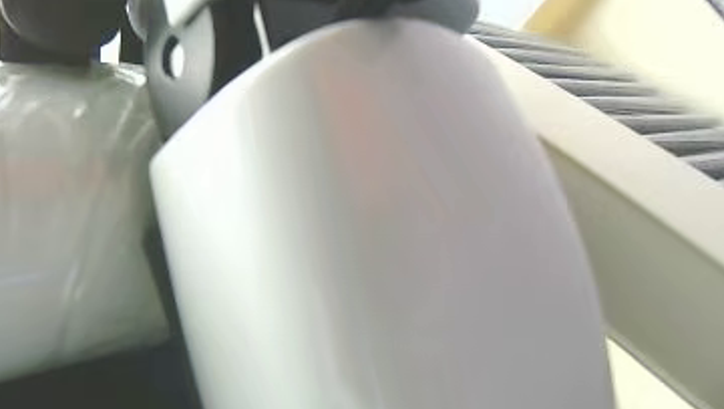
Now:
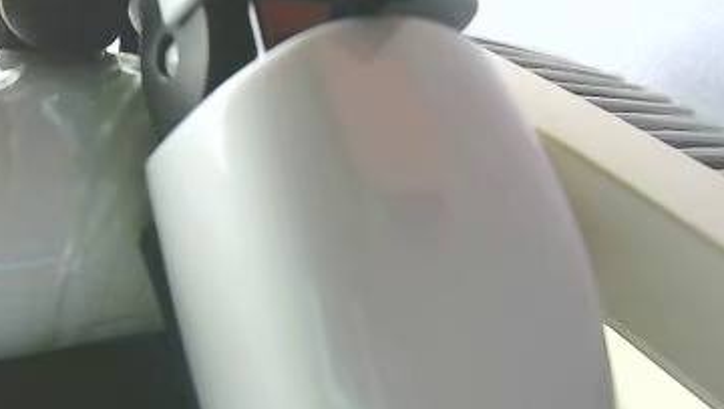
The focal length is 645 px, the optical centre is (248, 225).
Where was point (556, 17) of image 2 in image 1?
out of view
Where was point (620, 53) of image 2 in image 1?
out of view
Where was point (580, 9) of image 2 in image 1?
out of view
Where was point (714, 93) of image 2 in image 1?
out of view
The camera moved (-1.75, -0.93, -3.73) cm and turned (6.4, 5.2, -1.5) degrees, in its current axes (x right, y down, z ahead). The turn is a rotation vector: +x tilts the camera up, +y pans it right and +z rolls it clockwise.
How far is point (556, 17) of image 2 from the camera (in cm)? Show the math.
Same point in image 1: out of view, so can't triangulate
Estimated depth ≈ 24.7 cm
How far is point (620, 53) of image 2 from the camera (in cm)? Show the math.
Same point in image 1: out of view, so can't triangulate
Estimated depth ≈ 22.5 cm
